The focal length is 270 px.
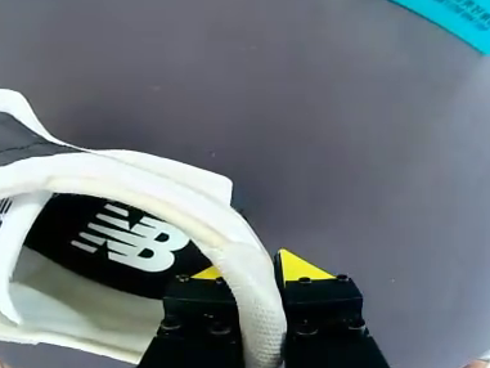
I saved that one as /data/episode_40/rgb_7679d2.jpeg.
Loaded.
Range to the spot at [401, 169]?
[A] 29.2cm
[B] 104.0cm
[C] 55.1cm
[A] 29.2cm
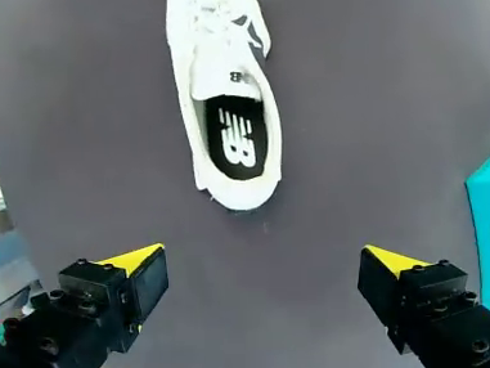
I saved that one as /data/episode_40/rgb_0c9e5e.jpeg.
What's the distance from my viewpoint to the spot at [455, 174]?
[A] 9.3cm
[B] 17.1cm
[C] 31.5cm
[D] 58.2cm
[C] 31.5cm
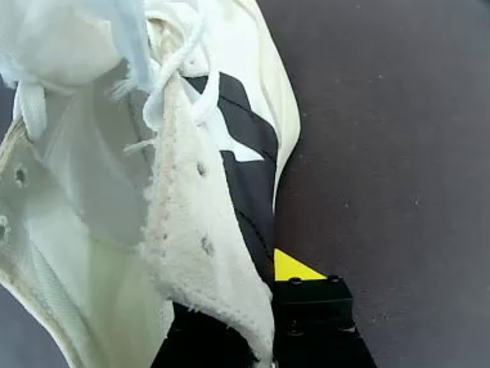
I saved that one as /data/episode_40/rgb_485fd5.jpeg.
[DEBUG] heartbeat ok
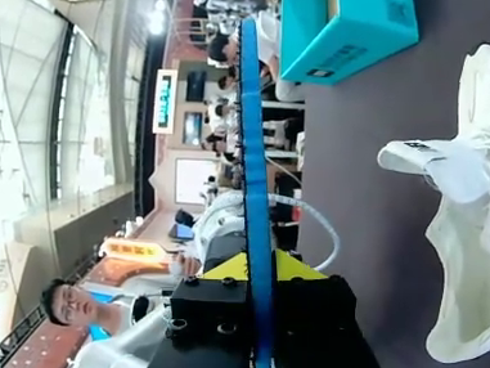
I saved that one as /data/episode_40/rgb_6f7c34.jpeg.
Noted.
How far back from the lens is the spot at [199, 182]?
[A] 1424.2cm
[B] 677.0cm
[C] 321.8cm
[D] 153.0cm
[B] 677.0cm
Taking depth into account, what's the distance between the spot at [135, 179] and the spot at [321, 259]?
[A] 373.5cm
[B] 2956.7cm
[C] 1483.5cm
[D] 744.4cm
[D] 744.4cm
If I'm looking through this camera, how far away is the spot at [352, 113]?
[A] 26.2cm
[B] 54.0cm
[B] 54.0cm
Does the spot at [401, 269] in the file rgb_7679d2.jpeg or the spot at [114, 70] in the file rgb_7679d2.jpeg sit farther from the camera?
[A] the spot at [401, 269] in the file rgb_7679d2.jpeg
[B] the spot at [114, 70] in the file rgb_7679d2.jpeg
[A] the spot at [401, 269] in the file rgb_7679d2.jpeg
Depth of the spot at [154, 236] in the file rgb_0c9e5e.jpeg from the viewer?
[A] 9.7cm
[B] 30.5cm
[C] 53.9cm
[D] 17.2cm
[B] 30.5cm
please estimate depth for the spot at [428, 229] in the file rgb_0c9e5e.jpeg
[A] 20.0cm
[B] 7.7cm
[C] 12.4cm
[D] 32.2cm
[D] 32.2cm
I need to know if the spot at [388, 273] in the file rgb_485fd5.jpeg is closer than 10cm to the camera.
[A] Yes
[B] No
[B] No
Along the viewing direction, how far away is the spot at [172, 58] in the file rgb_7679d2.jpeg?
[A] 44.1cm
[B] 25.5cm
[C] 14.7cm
[B] 25.5cm
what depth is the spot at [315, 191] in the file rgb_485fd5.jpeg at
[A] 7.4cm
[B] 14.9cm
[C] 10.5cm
[B] 14.9cm
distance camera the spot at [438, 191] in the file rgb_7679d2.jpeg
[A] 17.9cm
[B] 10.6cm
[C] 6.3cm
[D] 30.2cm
[D] 30.2cm
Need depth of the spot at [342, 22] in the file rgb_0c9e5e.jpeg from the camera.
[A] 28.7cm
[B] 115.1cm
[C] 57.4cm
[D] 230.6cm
[A] 28.7cm
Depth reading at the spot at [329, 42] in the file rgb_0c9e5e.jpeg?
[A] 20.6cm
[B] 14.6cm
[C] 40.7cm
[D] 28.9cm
[D] 28.9cm
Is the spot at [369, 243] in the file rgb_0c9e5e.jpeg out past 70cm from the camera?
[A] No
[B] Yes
[A] No
